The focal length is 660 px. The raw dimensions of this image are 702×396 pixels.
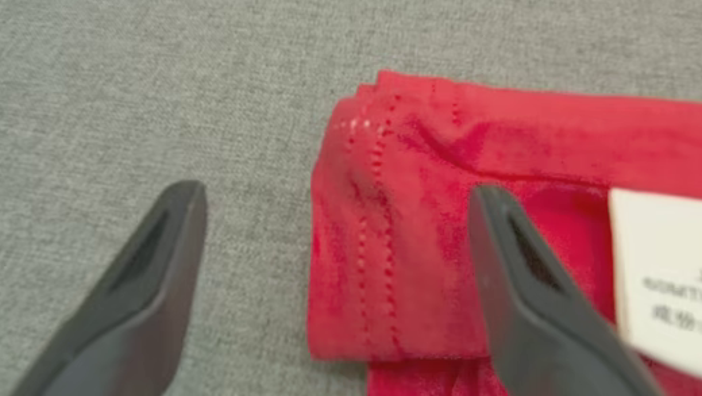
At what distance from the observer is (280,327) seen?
5.13 inches

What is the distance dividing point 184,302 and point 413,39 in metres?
0.119

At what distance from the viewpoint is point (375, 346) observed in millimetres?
115

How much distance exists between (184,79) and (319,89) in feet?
0.119

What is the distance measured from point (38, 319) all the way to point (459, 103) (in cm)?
9.2

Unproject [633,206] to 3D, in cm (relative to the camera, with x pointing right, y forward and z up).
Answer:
(4.5, 10.8, -0.1)

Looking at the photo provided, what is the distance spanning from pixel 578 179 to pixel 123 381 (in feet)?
0.254

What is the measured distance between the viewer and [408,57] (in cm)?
17.9

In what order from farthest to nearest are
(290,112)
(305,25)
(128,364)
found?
1. (305,25)
2. (290,112)
3. (128,364)

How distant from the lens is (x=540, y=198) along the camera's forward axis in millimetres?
113

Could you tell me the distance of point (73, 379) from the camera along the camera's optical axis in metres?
0.069

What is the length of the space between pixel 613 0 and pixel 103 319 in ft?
0.581

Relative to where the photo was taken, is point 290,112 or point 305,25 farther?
point 305,25

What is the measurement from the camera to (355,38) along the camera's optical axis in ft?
0.600

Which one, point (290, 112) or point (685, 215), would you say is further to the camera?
point (290, 112)

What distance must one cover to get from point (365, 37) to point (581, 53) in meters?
0.059

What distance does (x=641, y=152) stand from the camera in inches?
4.43

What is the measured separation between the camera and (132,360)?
0.246 ft

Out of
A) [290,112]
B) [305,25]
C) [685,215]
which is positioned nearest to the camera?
[685,215]

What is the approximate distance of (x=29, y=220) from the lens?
0.471ft

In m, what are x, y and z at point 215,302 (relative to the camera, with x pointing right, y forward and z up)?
(-0.027, 0.133, -0.021)

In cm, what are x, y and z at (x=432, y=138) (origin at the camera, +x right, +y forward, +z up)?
(1.4, 11.1, 1.0)
